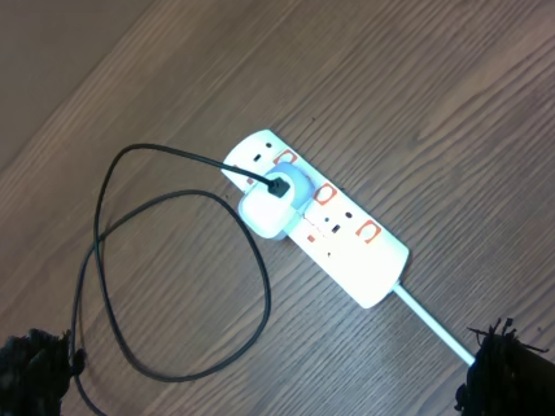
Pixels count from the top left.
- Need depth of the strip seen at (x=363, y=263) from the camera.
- 37 cm
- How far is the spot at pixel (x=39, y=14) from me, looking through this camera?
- 46 cm
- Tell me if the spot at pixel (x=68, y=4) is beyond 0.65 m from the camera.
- Nope
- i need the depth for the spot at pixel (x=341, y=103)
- 44 cm
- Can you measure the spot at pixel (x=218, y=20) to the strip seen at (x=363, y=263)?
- 34 cm
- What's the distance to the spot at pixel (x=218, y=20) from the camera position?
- 50 cm
